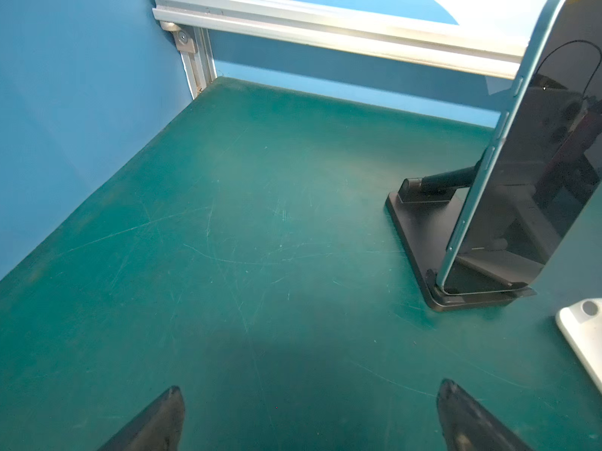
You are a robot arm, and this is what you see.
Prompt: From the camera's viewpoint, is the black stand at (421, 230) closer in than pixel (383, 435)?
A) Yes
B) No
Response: B

